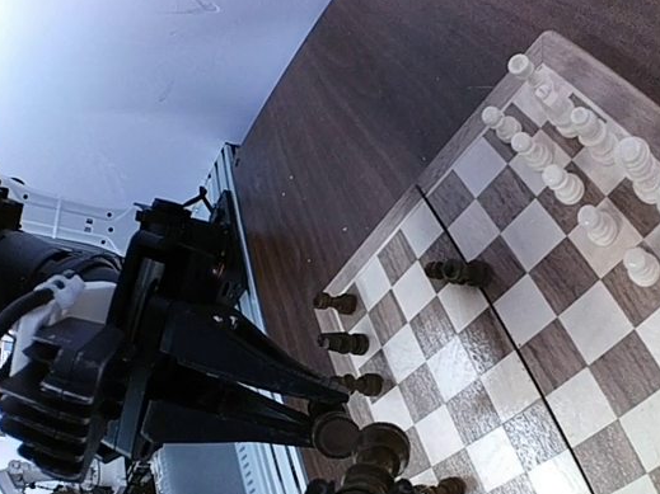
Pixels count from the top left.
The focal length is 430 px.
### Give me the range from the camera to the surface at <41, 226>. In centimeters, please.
42.5 centimeters

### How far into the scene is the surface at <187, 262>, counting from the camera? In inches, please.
7.4 inches

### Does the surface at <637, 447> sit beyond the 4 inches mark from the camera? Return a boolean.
true

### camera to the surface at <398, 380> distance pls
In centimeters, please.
27.7 centimeters

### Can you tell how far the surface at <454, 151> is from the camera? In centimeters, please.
27.7 centimeters

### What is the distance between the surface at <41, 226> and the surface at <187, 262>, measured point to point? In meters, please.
0.361 meters

